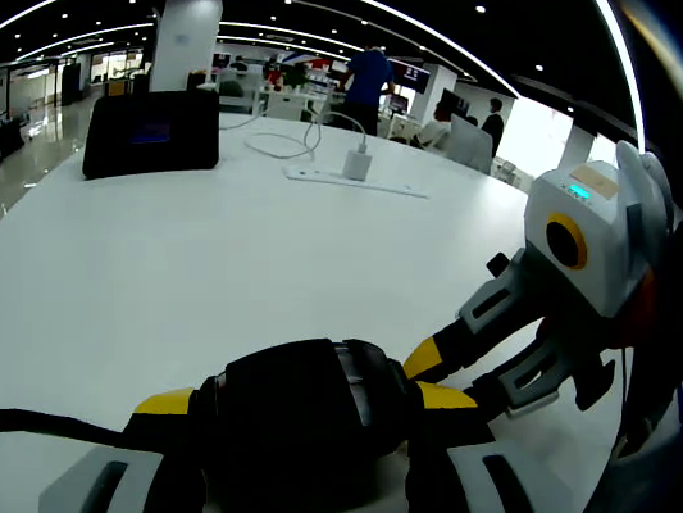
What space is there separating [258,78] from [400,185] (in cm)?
268.6

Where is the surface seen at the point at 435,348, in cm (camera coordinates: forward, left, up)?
(15.7, -6.0, -5.7)

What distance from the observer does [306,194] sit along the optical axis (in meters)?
0.379

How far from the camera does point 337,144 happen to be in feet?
2.316

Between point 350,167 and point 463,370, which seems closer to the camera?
point 463,370

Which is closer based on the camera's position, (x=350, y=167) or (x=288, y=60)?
(x=350, y=167)

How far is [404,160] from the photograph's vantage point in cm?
78.8

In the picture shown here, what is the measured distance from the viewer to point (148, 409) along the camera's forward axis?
64 millimetres

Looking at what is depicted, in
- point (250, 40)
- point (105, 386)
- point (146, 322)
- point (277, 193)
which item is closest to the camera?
point (105, 386)

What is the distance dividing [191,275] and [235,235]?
2.79 inches

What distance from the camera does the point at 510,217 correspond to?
0.688 metres

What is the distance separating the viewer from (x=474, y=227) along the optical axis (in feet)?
1.600

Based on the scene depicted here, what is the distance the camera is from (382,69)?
2418mm

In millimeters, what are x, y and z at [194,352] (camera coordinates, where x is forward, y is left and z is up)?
(147, 92, -61)

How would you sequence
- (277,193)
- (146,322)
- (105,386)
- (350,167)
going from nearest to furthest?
(105,386) < (146,322) < (277,193) < (350,167)

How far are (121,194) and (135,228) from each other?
9.5cm

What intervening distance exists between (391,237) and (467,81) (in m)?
7.347

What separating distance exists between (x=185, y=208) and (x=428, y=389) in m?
0.294

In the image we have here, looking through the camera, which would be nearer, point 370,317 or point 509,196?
point 370,317

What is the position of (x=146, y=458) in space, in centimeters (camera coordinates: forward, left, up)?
(4.3, 5.0, -5.4)

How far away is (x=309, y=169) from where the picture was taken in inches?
18.33

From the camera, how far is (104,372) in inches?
4.21

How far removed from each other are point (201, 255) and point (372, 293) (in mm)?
157
